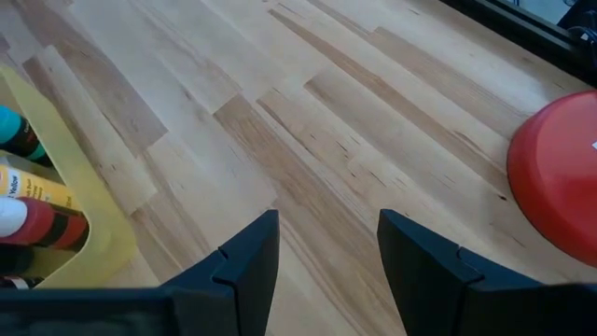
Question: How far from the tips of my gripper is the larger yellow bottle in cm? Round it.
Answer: 26 centimetres

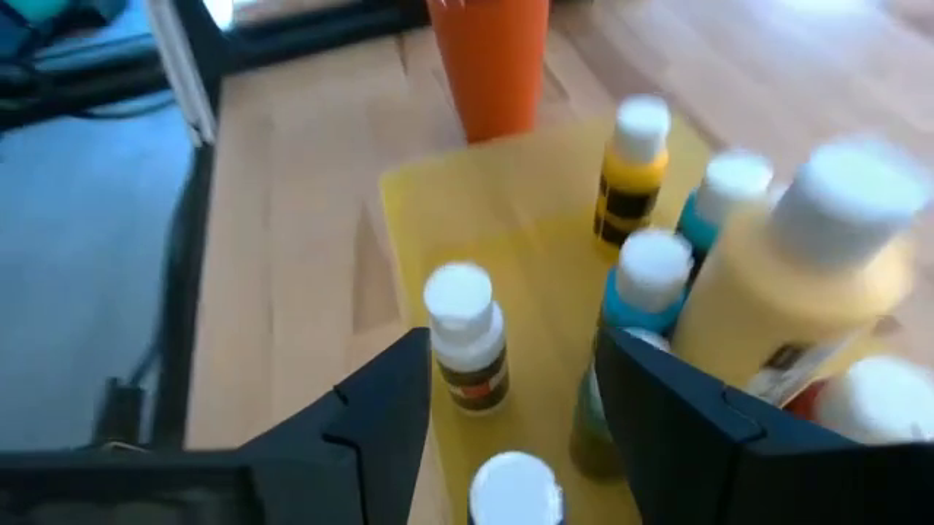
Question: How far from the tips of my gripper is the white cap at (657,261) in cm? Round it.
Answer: 10 centimetres

